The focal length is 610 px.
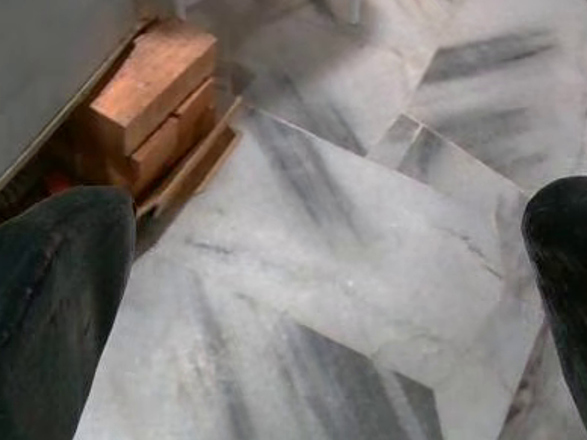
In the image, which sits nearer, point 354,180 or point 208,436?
point 208,436

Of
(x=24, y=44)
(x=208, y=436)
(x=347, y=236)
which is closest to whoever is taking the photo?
(x=24, y=44)

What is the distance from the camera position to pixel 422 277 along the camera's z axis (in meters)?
0.93

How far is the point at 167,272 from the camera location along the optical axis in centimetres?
86.4

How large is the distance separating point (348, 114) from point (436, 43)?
0.941ft

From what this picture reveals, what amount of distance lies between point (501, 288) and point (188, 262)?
1.545ft

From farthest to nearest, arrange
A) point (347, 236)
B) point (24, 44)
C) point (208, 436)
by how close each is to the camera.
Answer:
point (347, 236) > point (208, 436) > point (24, 44)

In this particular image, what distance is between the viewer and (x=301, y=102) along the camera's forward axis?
1066 millimetres

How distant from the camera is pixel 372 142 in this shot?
41.08 inches

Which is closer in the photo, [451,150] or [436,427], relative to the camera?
[436,427]

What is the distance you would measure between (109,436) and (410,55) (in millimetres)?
849

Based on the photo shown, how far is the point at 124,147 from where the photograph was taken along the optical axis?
76.6 cm

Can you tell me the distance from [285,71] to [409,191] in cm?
31.6

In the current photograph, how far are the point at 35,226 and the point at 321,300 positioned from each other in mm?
820

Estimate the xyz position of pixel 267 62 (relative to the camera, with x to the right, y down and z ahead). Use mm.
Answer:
(-49, -289, 1104)

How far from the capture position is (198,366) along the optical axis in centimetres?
80.9

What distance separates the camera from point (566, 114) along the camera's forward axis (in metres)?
1.16

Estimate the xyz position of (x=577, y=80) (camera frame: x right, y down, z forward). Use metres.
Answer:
(0.567, -0.279, 1.215)

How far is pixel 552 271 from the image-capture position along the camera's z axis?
93 mm

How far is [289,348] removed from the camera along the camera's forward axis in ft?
2.76

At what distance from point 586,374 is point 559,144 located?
1128mm

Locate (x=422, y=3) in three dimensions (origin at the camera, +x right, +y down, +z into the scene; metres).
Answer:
(0.273, -0.457, 1.264)

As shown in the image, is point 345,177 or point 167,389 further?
point 345,177
